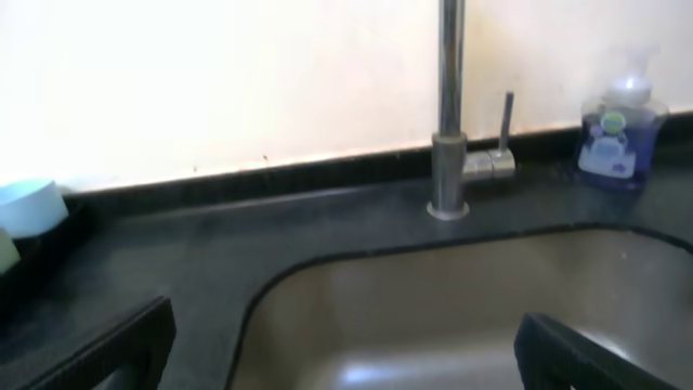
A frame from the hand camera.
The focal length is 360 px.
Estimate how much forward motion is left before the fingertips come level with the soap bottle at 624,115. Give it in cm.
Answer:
The fingertips would come level with the soap bottle at 624,115 after a forward move of 32.0cm.
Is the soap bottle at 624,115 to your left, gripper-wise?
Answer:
nope
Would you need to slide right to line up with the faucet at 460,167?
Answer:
yep
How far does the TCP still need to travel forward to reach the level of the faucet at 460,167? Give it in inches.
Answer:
The approach-axis offset between the TCP and the faucet at 460,167 is 11.1in.
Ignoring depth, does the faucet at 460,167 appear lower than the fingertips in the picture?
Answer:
Nope.
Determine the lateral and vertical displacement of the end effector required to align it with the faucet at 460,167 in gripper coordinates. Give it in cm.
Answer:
The sideways and vertical offset from the gripper's axis to the faucet at 460,167 is 11.8cm right and 7.4cm down.
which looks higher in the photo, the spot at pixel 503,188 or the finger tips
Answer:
In the photo, the spot at pixel 503,188 appears higher than the finger tips.
